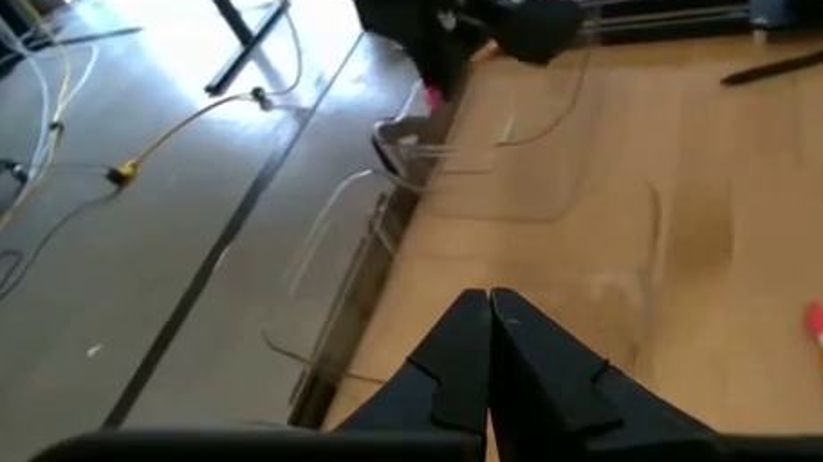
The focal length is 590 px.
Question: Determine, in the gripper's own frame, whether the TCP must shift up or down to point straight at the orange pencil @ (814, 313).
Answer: down

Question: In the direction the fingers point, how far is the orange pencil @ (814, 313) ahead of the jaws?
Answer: 9.9 inches

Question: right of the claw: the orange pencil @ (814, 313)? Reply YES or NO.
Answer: YES

